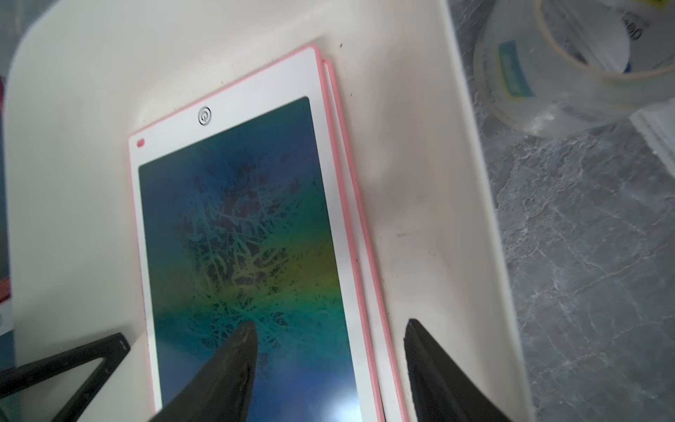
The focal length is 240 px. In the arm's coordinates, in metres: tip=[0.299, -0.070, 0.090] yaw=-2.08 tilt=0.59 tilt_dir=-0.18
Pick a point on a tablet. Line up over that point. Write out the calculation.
Tablet: at (247, 242)
Where the gripper would land: (354, 293)
Error right in the image ≈ -0.076 m
Error up in the image ≈ 0.032 m
Image right, in the arm's axes = (cos(yaw), sin(yaw)) = (cos(-2.08), sin(-2.08)) = (-0.487, -0.873)
Image up, in the arm's axes = (-sin(yaw), cos(yaw)) = (0.873, -0.487)
Move = error right * image right + error up * image up = -0.076 * (-0.487, -0.873) + 0.032 * (0.873, -0.487) = (0.065, 0.051) m
New position = tip + move = (0.299, -0.070) + (0.065, 0.051) = (0.364, -0.019) m
Length of the move = sqrt(0.065^2 + 0.051^2) = 0.083 m
Lined up before the move (within 0.02 m)? 0.083 >= 0.02, so no
